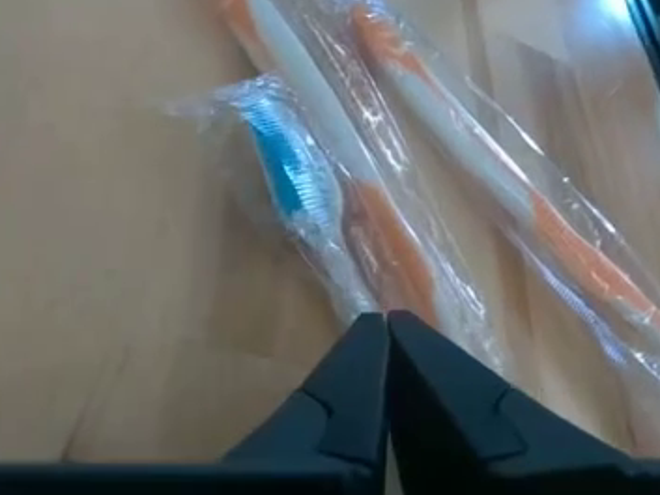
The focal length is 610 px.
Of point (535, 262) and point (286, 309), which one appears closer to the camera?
point (286, 309)

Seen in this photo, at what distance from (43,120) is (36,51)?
17 mm

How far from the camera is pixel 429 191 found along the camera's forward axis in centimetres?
15.7

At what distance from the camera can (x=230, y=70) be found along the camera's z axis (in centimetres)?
14.5

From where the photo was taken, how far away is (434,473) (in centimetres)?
7.5

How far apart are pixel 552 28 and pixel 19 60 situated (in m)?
0.194

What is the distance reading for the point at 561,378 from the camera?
0.485 feet

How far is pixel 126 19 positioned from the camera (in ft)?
0.450

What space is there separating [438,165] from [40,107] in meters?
0.098

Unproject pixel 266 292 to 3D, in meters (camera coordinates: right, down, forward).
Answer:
(-0.013, 0.009, 0.122)

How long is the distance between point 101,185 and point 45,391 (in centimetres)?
4.0

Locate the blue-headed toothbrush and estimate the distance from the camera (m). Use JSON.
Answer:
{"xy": [290, 185], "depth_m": 0.125}

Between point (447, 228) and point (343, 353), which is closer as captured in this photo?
point (343, 353)

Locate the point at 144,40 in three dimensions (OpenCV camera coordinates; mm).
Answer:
(-43, -48, 137)

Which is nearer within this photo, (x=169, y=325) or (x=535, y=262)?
(x=169, y=325)

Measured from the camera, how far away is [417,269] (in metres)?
0.129

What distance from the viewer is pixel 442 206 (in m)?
0.157

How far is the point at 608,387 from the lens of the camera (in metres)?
0.154
